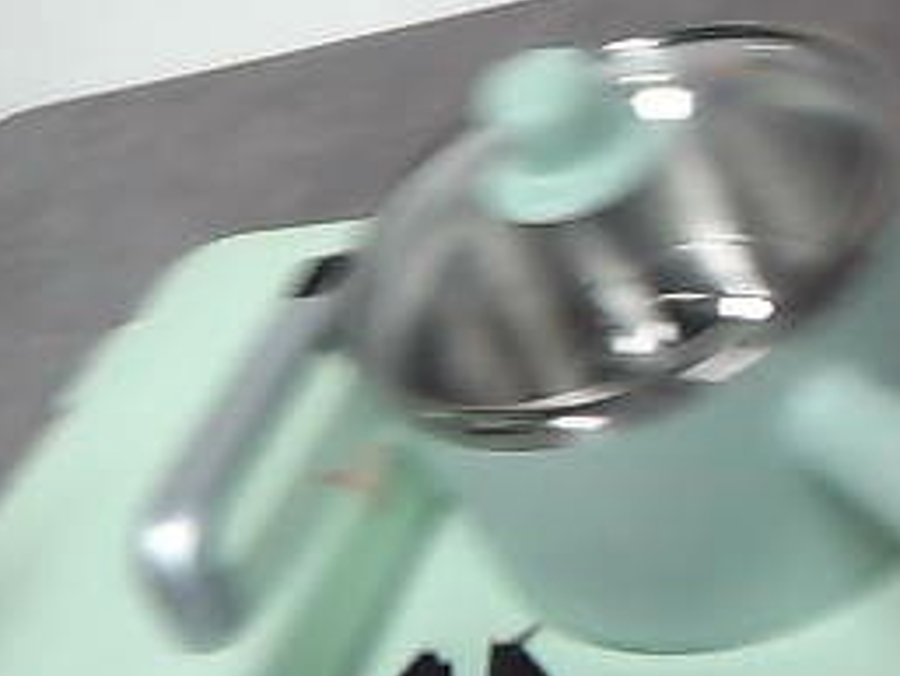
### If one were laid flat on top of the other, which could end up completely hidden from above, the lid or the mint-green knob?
the mint-green knob

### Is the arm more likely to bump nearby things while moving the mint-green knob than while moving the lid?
no

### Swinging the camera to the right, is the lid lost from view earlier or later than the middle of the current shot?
later

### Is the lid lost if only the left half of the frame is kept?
yes

